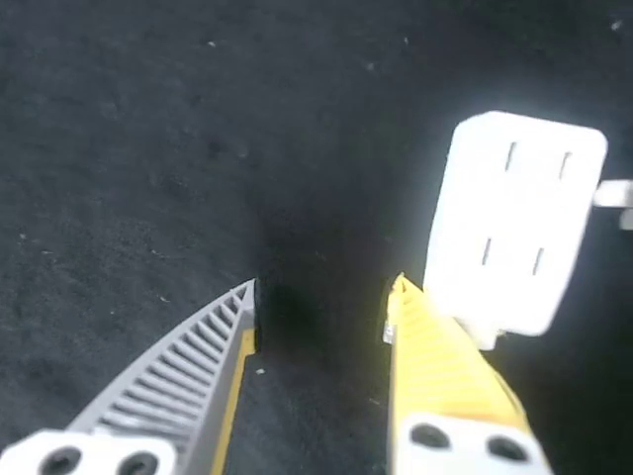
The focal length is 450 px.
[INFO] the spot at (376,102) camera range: 12.5 centimeters.
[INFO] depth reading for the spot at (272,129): 12.7 centimeters.
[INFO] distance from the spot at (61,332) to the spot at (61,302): 0.9 centimeters.
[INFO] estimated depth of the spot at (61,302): 13.2 centimeters.
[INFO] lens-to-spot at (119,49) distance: 12.8 centimeters.
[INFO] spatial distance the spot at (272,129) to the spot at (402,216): 4.4 centimeters.
